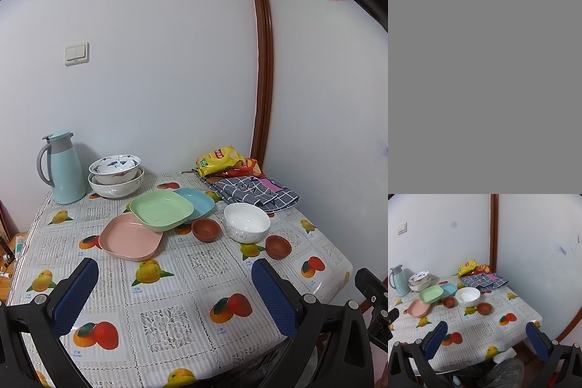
How far apart are pixel (x=139, y=147) and the white bowl at pixel (x=116, y=187) in real space, point to point?
A. 241 millimeters
B. 403 millimeters
C. 674 millimeters
A
How distant is pixel (x=207, y=235) from pixel (x=179, y=327)?
A. 163 millimeters
B. 110 millimeters
C. 242 millimeters
C
Compute the norm of the vector from pixel (x=270, y=305) to pixel (x=256, y=349).
A. 403 millimeters
B. 656 millimeters
C. 247 millimeters
D. 152 millimeters
C
Which is the far one, the white bowl at pixel (x=116, y=187) or pixel (x=179, y=327)?
A. the white bowl at pixel (x=116, y=187)
B. pixel (x=179, y=327)
A
Camera distance of pixel (x=207, y=235)?
A. 450 millimeters
B. 143 millimeters
C. 81 millimeters
D. 254 millimeters
A
Along the viewing direction, how far away is pixel (x=139, y=147)?
A. 6785 millimeters
B. 691 millimeters
C. 1479 millimeters
D. 3168 millimeters
B
